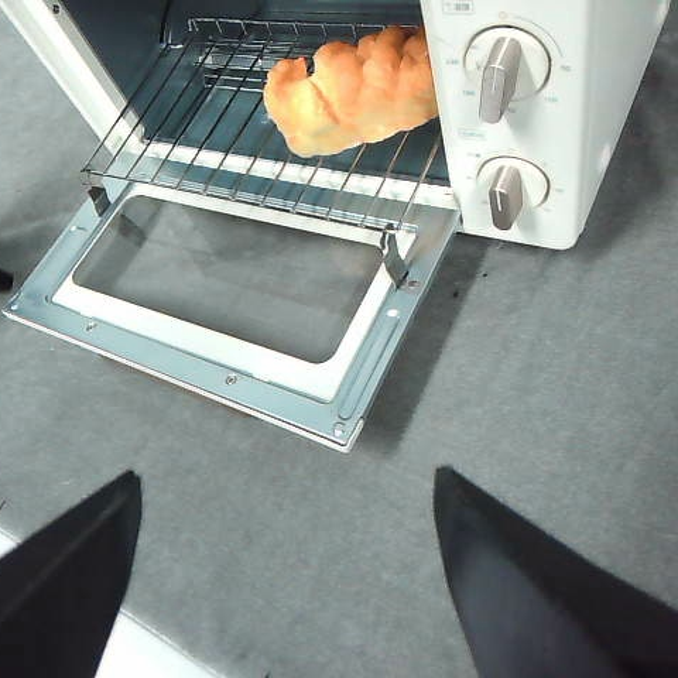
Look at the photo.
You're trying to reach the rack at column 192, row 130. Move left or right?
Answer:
left
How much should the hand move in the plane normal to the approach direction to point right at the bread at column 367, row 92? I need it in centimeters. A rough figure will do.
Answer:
It's 5 cm right and 7 cm up.
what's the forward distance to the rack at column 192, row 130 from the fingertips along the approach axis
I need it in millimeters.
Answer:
433 mm.
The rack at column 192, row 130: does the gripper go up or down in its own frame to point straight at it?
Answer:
It's up.
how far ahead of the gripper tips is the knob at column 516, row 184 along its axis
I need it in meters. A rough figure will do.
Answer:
Something like 0.23 m.
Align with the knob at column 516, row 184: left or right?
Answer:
My answer: right.
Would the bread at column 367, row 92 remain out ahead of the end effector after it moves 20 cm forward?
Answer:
yes
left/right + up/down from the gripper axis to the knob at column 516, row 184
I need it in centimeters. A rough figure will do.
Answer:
It's 12 cm right and 3 cm up in the gripper's frame.
